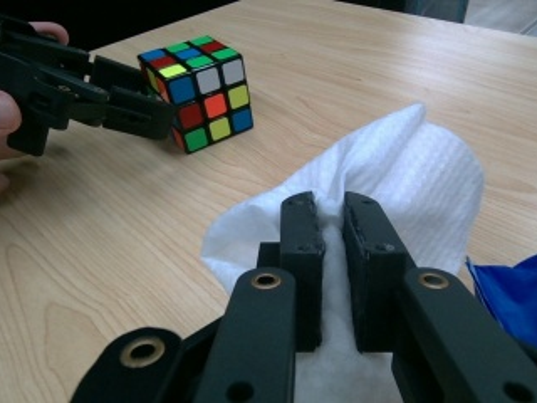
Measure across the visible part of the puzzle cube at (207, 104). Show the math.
True size ≈ 7.2 cm
Endpoints: (182, 42), (222, 138)
Apparent size = √((222 − 182)² + (138 − 42)²) = 104 px
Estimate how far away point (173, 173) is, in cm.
24.5
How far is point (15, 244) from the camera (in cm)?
20.7
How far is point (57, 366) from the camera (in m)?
0.153
